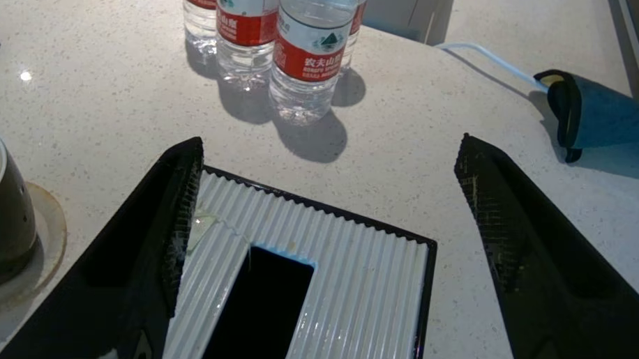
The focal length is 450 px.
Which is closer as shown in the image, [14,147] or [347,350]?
[347,350]

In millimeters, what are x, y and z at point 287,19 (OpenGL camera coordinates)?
(-27, 128, -356)

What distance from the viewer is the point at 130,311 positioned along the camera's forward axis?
70mm

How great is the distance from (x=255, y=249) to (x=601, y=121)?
0.387m

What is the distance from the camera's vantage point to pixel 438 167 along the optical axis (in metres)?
0.433

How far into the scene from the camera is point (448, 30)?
565mm

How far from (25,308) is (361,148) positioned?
30.3 cm

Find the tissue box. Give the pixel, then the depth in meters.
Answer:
(303, 307), 0.184 meters

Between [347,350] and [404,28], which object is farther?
[404,28]

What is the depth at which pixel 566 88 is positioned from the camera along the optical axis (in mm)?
449

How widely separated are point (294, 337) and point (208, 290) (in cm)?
3.9

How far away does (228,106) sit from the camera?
44.1cm

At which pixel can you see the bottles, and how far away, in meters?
(310, 21), 0.346 meters

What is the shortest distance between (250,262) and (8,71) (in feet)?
1.281

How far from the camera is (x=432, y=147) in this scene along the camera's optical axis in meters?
0.447

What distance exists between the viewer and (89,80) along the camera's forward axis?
435mm

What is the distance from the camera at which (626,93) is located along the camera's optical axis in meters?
0.543

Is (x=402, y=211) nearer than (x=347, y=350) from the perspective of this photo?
No

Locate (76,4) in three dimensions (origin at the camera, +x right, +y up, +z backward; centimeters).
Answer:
(-28.2, 20.3, -49.8)
